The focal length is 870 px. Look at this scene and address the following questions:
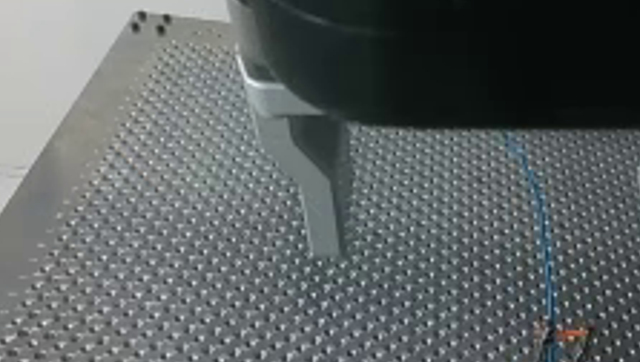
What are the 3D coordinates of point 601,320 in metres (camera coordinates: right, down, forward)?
(0.241, 0.120, 0.726)

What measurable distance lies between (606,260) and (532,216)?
85mm

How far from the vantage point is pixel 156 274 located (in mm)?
761

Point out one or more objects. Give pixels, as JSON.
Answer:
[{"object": "clip", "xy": [563, 349]}]

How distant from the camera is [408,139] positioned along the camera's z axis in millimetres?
937

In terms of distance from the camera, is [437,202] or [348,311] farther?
[437,202]

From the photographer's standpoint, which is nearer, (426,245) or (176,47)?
(426,245)

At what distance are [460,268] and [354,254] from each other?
9.7cm

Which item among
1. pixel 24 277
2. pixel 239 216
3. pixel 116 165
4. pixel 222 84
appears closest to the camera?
pixel 24 277

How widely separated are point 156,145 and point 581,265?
439mm

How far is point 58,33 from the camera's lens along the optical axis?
1.738 m

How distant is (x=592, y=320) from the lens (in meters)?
0.725

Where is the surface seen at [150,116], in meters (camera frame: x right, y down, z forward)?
(-0.176, -0.068, 0.953)

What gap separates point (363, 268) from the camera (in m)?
0.773

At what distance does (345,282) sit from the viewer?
0.757m

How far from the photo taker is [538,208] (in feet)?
2.758

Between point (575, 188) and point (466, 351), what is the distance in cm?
26.4

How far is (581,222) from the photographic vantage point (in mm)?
832
